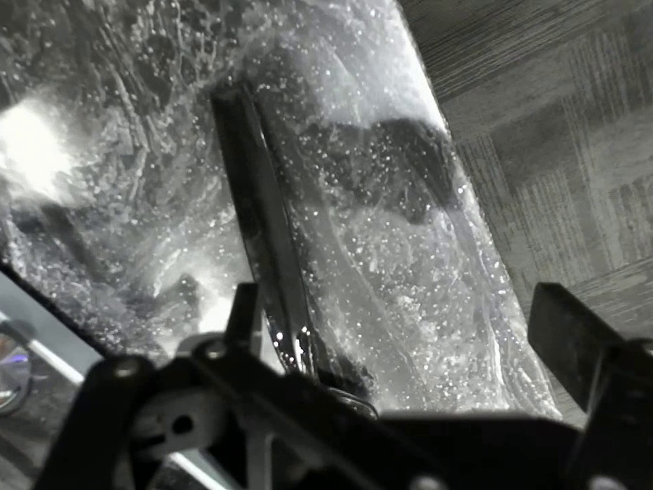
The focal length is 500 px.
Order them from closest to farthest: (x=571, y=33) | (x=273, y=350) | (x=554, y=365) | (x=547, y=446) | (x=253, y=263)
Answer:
(x=547, y=446)
(x=554, y=365)
(x=253, y=263)
(x=273, y=350)
(x=571, y=33)

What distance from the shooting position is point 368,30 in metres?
0.19

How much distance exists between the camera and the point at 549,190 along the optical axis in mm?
1254

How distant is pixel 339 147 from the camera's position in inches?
8.42

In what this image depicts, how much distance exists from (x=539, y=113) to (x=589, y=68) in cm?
13.1

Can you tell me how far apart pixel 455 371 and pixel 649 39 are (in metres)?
1.13

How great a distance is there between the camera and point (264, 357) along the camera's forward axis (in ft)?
0.84

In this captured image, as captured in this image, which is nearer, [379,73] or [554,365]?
[554,365]

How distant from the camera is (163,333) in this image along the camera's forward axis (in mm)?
257

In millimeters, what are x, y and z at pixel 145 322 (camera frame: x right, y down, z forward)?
(-94, 40, 254)

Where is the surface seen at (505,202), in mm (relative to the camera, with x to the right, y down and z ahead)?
(444, -106, 1275)

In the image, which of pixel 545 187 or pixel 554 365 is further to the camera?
pixel 545 187

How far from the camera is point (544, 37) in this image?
1.09 meters

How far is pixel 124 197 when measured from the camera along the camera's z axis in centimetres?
22.2

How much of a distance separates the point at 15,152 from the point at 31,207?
26mm

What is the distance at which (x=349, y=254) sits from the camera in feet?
0.78

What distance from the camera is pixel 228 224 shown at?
0.754 feet

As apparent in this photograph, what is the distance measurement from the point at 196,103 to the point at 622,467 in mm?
186

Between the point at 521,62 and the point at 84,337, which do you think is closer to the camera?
the point at 84,337

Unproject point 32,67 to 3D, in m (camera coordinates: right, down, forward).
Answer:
(-0.120, -0.072, 0.198)

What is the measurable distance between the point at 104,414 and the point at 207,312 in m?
0.16

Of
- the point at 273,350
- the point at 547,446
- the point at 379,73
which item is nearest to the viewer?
the point at 547,446

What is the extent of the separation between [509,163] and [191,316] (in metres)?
1.12
